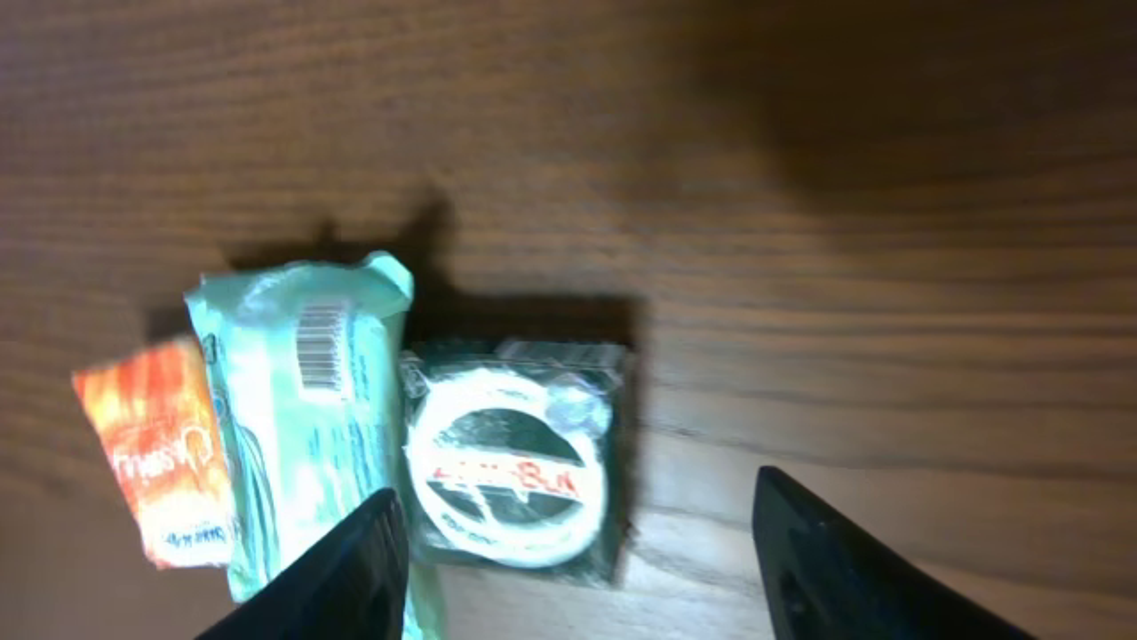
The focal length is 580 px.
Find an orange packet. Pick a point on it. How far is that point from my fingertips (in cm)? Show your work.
Where the fingertips would meet: at (562, 529), depth ≈ 9.5 cm
Orange packet: at (144, 397), depth ≈ 17.8 cm
Ahead = object depth − fingertip depth = 17.8 − 9.5 = 8.3 cm
Right of the fingertips ≈ -13.0 cm
Down from the fingertips ≈ -1.0 cm
Straight-line distance = √(ahead² + right² + down²) = √(8.3² + (-13.0)² + (-1.0)²) = 15.5 cm
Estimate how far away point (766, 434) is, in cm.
15.7
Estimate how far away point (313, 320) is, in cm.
15.4
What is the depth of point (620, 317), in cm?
16.1
